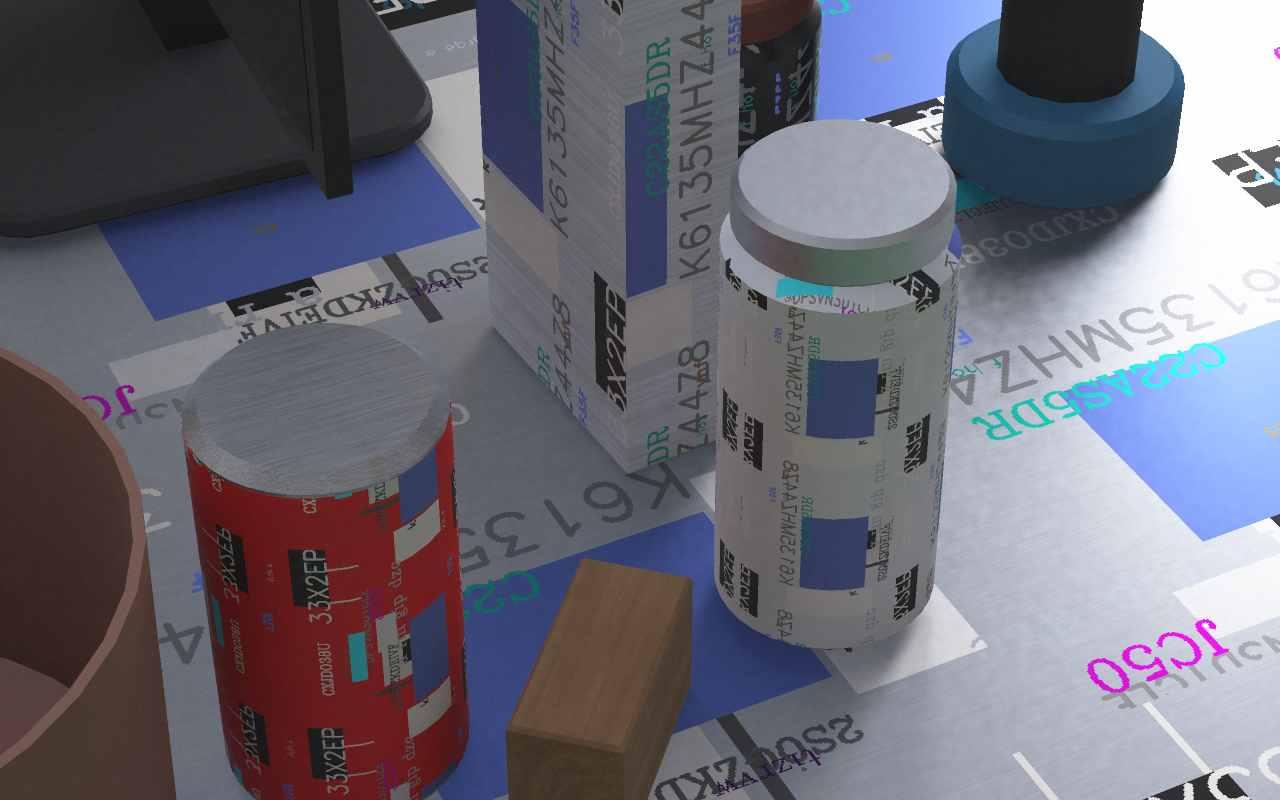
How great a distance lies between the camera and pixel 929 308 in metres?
0.73

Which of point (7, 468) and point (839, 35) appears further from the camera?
point (839, 35)

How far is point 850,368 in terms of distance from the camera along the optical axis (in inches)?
28.63

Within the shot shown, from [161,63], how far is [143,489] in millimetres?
225

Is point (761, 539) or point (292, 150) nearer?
point (761, 539)

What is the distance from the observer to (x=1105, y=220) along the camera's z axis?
960mm

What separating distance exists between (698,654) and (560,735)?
0.298ft

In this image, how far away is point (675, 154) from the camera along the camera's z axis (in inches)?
31.23

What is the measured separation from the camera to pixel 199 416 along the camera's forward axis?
687 millimetres

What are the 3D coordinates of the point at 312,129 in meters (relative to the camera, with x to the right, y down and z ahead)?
(-0.092, -0.076, 0.799)

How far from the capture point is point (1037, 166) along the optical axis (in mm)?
951

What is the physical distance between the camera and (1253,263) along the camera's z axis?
0.94 meters

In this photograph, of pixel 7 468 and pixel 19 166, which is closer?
pixel 7 468

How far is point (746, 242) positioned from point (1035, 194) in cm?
25.9

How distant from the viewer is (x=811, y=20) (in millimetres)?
908

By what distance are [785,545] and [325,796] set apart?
0.14m

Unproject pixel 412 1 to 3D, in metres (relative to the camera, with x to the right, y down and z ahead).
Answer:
(-0.086, -0.151, 1.073)
